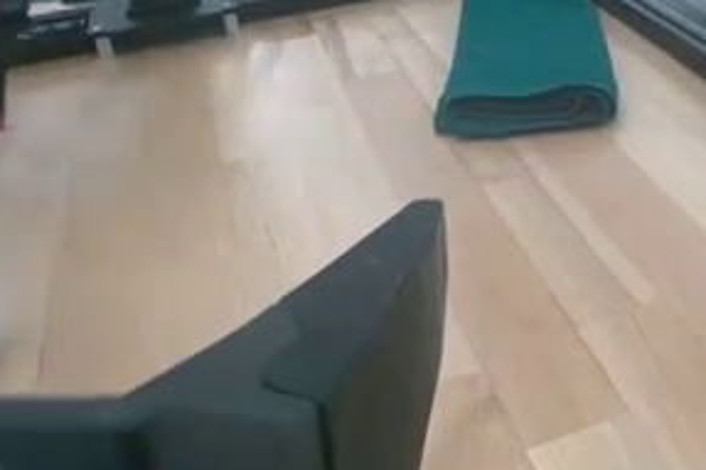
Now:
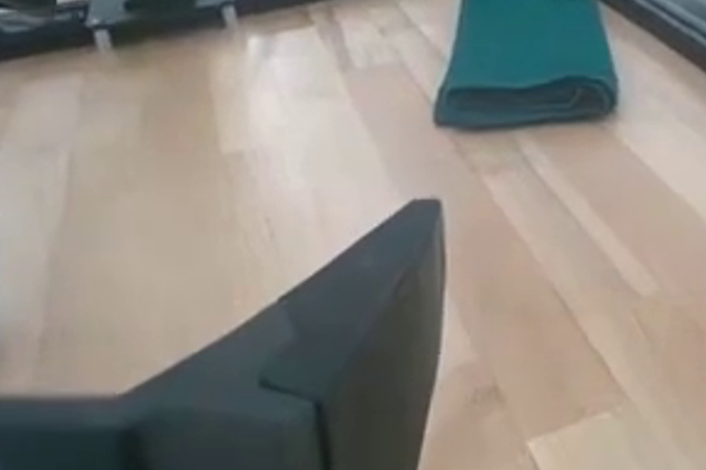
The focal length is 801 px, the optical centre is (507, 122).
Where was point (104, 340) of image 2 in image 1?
[104, 349]
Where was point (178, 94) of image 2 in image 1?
[179, 102]
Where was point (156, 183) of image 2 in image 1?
[157, 191]
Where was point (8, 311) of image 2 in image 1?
[9, 319]
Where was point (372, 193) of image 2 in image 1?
[373, 201]
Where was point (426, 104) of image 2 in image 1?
[427, 113]
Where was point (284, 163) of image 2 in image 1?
[284, 171]
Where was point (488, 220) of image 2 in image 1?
[488, 228]
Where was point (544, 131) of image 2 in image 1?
[545, 139]
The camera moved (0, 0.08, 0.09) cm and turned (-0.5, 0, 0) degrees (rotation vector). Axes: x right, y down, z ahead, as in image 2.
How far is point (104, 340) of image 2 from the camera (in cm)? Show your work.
Same point in image 1: (104, 349)
Lens distortion: small
Corrected for the turn = (104, 349) rotated by (0.5, 0, 0) degrees = (105, 341)
Parallax in x = 105 - 104 = 1 px, too small to triangulate
Depth ~ 37.1 cm
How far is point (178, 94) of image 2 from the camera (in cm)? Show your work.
Same point in image 1: (179, 102)
Lens distortion: small
Corrected for the turn = (179, 102) rotated by (0.5, 0, 0) degrees = (179, 95)
Parallax in x = 179 - 178 = 1 px, too small to triangulate
Depth ~ 60.0 cm
